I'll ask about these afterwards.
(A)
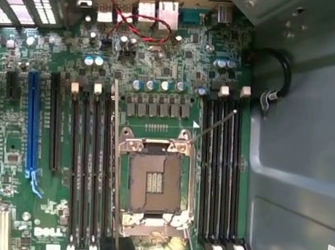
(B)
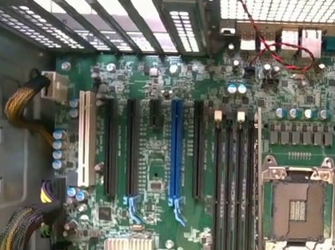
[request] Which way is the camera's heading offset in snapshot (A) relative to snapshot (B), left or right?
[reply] right
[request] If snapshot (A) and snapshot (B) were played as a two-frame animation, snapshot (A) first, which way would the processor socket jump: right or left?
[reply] right
